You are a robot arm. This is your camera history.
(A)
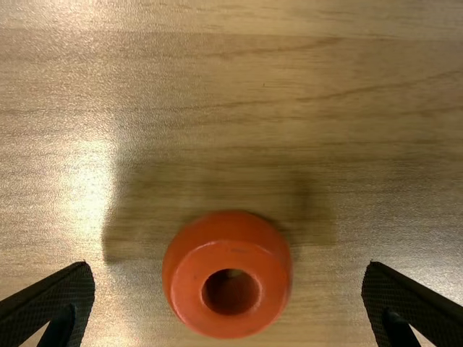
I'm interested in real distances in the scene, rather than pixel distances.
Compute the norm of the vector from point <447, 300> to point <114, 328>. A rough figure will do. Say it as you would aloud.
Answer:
Four inches
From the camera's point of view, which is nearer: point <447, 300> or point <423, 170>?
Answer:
Point <447, 300>
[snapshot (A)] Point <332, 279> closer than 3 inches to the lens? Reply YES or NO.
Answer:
NO
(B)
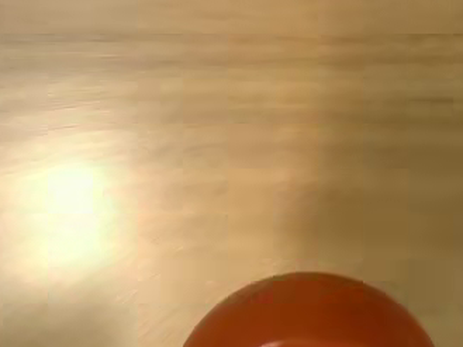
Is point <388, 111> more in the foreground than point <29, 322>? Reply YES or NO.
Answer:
YES
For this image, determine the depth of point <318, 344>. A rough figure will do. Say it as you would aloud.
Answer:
Three inches
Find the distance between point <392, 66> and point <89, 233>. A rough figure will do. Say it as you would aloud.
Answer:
Four inches
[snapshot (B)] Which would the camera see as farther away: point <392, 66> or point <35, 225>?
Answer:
Point <35, 225>
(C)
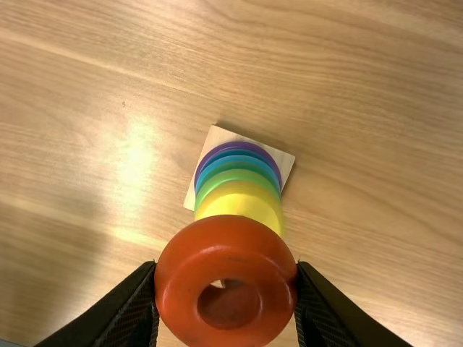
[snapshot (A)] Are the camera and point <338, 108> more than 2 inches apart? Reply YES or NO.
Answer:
YES
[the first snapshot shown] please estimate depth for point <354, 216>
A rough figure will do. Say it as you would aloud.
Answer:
Four inches
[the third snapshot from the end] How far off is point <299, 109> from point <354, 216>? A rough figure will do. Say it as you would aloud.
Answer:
Two inches
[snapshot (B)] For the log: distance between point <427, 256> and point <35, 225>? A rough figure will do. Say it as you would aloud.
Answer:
Four inches
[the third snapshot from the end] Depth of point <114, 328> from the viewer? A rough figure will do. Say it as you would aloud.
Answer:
Four inches
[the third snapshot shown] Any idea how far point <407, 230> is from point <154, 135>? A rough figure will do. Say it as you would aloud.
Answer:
Eleven inches
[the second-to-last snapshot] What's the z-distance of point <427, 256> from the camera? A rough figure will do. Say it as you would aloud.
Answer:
Six inches
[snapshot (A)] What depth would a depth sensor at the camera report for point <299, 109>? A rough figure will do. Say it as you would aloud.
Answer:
Four inches
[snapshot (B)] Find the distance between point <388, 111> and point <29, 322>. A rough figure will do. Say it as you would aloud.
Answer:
Four inches
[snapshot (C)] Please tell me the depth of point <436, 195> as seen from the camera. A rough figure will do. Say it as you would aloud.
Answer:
Eleven inches
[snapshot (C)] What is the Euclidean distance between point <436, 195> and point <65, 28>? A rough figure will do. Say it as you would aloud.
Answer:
Sixteen inches
